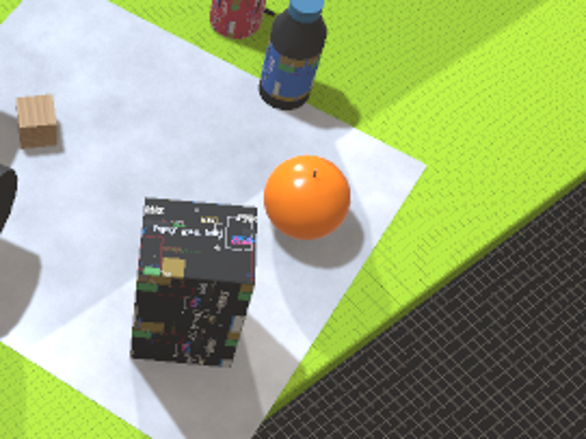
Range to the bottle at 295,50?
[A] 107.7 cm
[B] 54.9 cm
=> A
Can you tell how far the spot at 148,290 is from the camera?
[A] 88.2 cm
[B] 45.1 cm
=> A
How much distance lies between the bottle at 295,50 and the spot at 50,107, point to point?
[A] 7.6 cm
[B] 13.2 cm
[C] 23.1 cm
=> C
